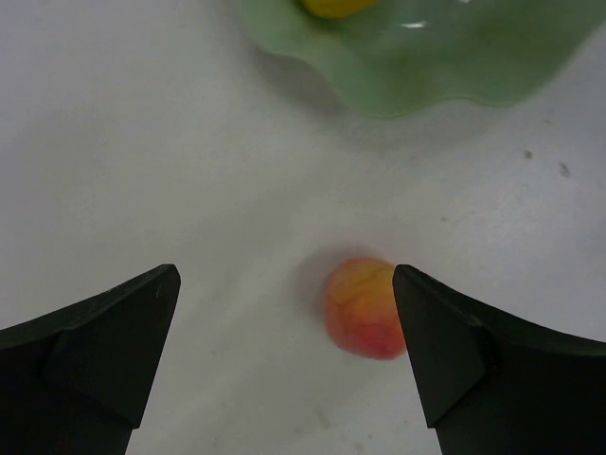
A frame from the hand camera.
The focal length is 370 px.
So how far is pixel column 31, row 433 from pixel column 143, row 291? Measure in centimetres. About 5.2 centimetres.
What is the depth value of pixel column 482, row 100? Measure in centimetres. About 18.9 centimetres.
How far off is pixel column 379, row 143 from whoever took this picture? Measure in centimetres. About 25.6 centimetres.
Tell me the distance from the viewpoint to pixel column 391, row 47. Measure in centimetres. About 23.4 centimetres.
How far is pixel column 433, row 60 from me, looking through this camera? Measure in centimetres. About 22.2 centimetres.
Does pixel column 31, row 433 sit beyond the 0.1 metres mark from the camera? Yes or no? No.
